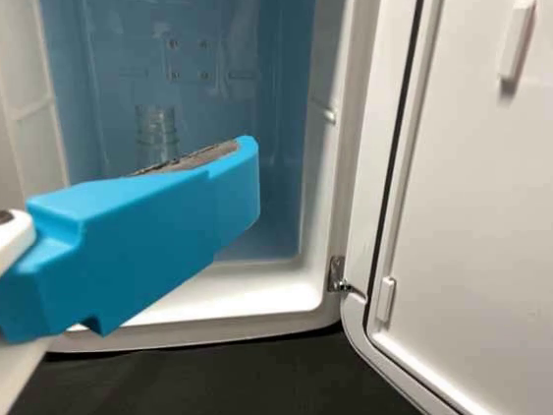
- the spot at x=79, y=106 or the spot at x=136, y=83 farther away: The spot at x=136, y=83.
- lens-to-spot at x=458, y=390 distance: 26.3cm.
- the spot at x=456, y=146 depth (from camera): 23.4cm.
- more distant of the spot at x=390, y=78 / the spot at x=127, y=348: The spot at x=127, y=348.
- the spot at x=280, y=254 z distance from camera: 42.2cm.
